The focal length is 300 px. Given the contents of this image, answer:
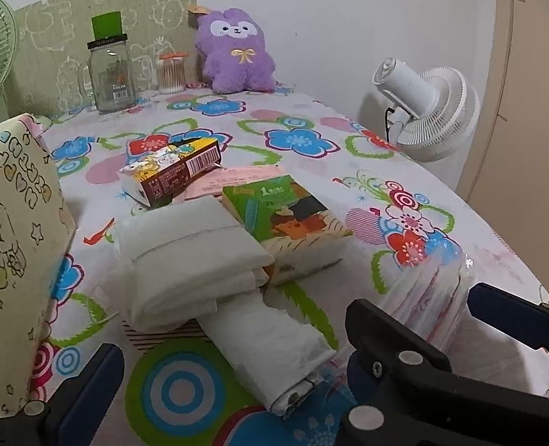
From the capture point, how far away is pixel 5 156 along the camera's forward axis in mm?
99

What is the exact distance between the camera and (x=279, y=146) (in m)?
0.308

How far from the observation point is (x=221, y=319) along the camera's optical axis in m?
0.124

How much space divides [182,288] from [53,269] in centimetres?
9.7

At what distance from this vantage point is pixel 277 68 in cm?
65.2

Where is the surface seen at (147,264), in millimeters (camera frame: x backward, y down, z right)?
(-127, 18, -58)

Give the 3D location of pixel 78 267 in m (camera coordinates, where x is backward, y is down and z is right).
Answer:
(-0.158, 0.025, -0.124)

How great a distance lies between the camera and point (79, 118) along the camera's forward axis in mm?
437

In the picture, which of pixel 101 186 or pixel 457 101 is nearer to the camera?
pixel 101 186

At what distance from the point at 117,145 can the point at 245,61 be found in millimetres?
297

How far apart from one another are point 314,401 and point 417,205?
192 millimetres

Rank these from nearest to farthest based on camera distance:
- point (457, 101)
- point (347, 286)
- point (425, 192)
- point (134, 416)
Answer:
point (134, 416) < point (347, 286) < point (425, 192) < point (457, 101)

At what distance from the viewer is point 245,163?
271 mm

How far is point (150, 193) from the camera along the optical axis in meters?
0.195

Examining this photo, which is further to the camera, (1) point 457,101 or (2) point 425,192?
(1) point 457,101

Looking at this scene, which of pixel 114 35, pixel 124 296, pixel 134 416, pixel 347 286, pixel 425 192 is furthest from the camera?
pixel 114 35

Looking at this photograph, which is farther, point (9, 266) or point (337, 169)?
point (337, 169)

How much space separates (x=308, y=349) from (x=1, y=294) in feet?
0.444

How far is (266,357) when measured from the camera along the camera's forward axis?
0.354ft

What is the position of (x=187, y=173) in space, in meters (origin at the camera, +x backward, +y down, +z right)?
(-0.214, -0.038, -0.064)

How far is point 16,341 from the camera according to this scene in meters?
0.088

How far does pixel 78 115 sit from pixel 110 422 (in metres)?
0.563

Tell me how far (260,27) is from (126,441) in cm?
73.2
